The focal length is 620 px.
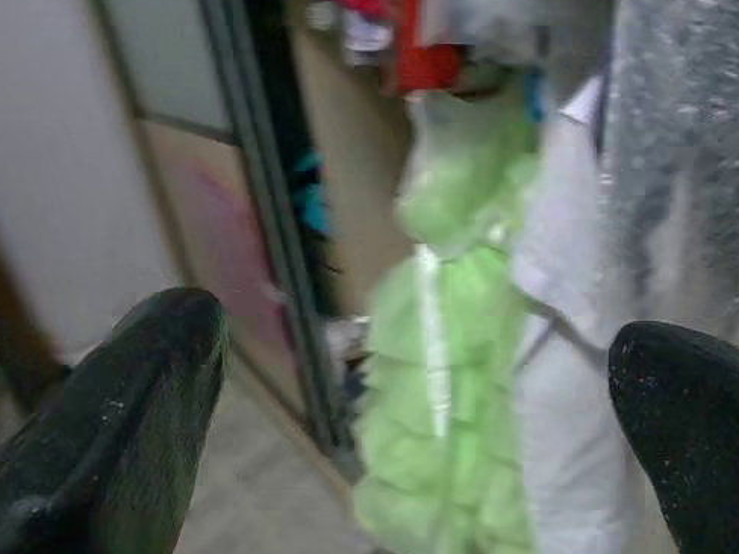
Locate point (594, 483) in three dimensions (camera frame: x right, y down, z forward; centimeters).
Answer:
(17.4, 16.1, 46.8)

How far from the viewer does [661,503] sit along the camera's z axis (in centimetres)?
8.6

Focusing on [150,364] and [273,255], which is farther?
[273,255]

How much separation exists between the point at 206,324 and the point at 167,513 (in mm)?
27

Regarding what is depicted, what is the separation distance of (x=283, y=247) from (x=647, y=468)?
865 mm

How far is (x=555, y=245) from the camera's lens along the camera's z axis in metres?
0.41

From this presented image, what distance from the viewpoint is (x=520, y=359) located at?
1.573 ft

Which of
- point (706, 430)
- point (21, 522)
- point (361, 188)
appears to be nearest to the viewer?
point (21, 522)

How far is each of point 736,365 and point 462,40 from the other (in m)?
0.43

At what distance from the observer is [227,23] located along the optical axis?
0.82 m

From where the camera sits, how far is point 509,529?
22.57 inches

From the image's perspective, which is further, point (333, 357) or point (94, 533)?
point (333, 357)

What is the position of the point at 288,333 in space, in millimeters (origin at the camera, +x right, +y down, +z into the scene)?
(-131, 92, 994)

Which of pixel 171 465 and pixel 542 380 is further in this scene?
pixel 542 380

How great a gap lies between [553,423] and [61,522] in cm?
46.3

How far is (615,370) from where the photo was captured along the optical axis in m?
0.10

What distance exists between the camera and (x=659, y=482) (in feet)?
0.28

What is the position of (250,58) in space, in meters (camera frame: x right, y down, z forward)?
(-0.159, -0.293, 0.832)

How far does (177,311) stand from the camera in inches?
3.43

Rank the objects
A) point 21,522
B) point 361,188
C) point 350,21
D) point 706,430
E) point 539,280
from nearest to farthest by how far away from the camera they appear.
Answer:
point 21,522 < point 706,430 < point 539,280 < point 350,21 < point 361,188

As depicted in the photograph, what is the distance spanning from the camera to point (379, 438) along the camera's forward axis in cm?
72.3
